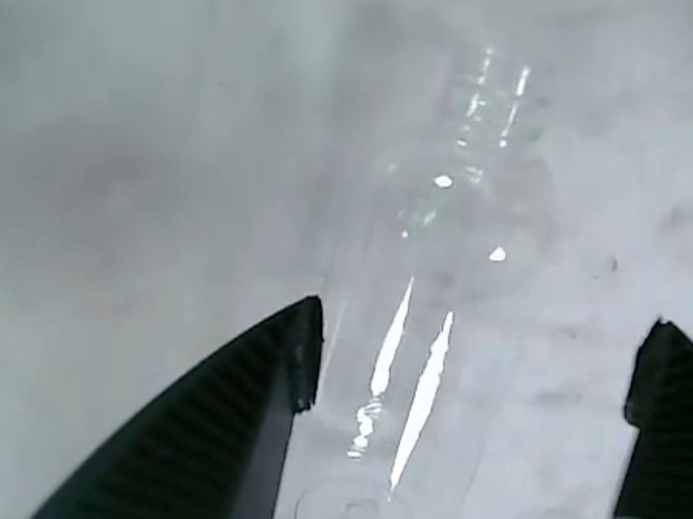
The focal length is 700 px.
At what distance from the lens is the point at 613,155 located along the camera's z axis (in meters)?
0.150

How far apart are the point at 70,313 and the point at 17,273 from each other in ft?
0.048

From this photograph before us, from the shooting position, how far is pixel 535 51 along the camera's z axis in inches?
5.60

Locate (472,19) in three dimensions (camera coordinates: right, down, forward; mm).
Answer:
(25, -49, 141)

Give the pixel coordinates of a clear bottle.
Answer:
[430, 343]

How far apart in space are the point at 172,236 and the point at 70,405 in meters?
0.054

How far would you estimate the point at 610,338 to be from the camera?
0.166 m

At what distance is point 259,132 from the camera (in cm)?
15.1

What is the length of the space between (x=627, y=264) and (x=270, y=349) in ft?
0.284

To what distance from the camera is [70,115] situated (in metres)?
0.151

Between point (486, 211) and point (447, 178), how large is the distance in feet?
0.038

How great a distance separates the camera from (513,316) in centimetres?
16.5

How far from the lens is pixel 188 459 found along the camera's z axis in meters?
0.093

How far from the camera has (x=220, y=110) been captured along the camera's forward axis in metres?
0.149

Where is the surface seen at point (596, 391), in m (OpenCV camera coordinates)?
(0.062, 0.032, 0.171)
